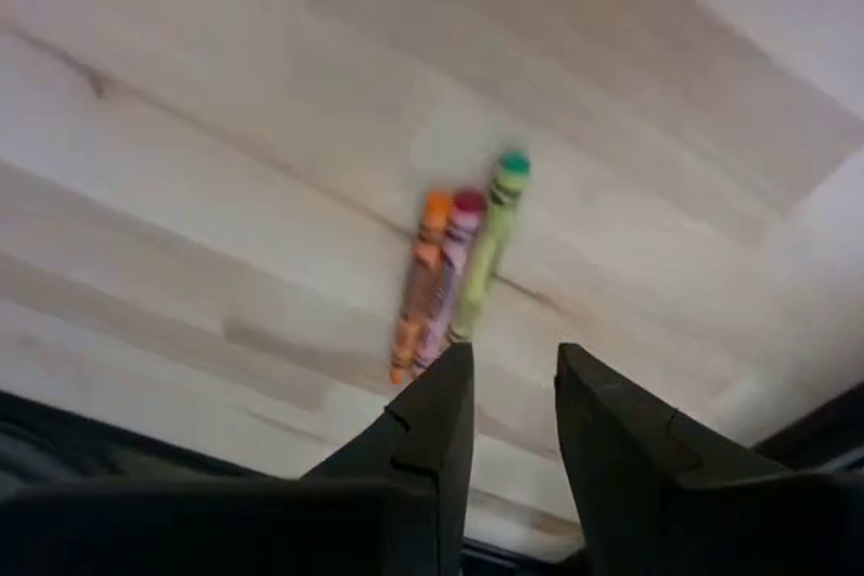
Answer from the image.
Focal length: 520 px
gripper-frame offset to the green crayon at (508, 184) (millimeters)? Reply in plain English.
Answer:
The TCP reaches the green crayon at (508, 184) after a tool-frame translation of 2 millimeters left, 30 millimeters up and 51 millimeters forward.
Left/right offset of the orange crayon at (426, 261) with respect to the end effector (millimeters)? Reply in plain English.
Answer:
The left/right gap between the gripper fingers and the orange crayon at (426, 261) measures 26 millimeters left.
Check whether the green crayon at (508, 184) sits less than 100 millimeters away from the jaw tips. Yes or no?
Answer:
yes
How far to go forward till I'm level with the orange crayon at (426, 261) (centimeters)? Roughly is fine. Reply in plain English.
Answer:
The gripper's remaining advance to be level with the orange crayon at (426, 261) is 6 centimeters.
